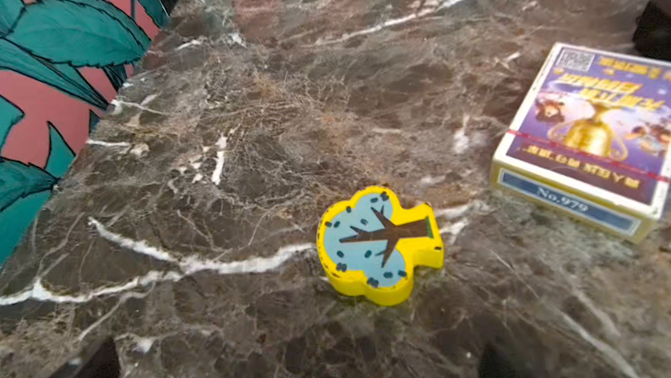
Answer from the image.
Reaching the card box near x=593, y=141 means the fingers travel 5.2 inches right, 0.6 inches up and 3.3 inches forward.
